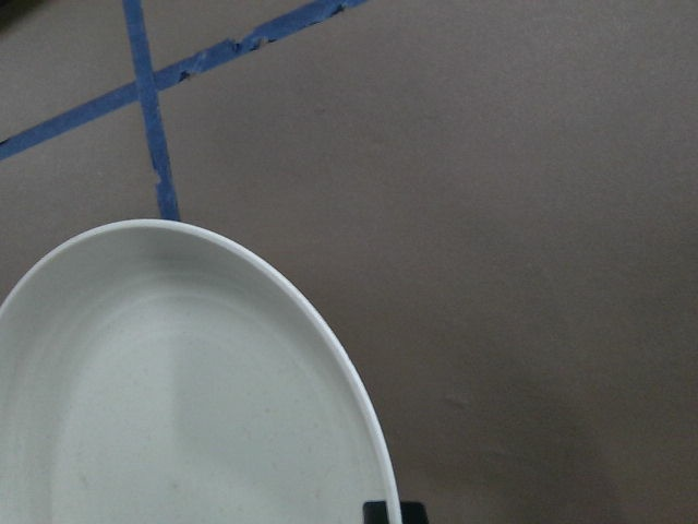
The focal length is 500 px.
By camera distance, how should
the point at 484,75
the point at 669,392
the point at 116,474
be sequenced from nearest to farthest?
1. the point at 669,392
2. the point at 484,75
3. the point at 116,474

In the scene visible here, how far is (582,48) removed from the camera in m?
0.177

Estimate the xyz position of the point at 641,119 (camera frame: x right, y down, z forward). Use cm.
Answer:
(9.9, -4.8, 17.0)

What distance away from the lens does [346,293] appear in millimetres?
199

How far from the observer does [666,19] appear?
0.169 m

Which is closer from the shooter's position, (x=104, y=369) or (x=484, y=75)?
(x=484, y=75)

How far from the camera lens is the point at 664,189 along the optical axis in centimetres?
16.7

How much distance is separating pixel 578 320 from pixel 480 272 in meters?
0.036

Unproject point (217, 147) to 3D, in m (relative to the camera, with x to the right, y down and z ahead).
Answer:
(-0.058, -0.049, 0.221)

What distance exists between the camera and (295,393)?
0.184 m

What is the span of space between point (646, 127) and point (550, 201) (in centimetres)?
3.9

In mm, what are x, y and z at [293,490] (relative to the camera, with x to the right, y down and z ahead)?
(-20, 82, 180)

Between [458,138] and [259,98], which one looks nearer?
[458,138]

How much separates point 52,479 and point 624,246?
0.814 ft

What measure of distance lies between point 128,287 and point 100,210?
0.185 ft

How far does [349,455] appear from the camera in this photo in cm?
17.2

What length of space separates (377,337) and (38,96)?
0.212 metres

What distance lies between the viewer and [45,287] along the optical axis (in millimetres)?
201

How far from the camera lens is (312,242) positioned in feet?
0.671

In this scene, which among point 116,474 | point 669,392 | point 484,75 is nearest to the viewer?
point 669,392

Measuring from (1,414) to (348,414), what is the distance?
0.156 m

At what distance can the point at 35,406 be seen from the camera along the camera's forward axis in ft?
0.720

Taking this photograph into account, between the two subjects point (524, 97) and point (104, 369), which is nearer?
point (524, 97)
